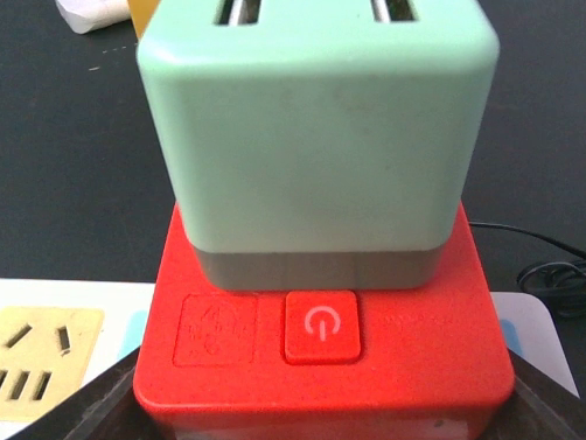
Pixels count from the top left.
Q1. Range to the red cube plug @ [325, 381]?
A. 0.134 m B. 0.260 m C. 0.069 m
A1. C

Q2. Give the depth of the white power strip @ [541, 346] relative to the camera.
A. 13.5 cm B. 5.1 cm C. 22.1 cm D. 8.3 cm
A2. A

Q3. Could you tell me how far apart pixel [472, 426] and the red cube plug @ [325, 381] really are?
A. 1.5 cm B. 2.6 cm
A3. B

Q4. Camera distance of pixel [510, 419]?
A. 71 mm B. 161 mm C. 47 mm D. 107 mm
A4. A

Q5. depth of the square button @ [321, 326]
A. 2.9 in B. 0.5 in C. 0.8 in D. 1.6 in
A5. A

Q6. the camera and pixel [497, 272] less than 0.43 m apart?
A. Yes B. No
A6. A

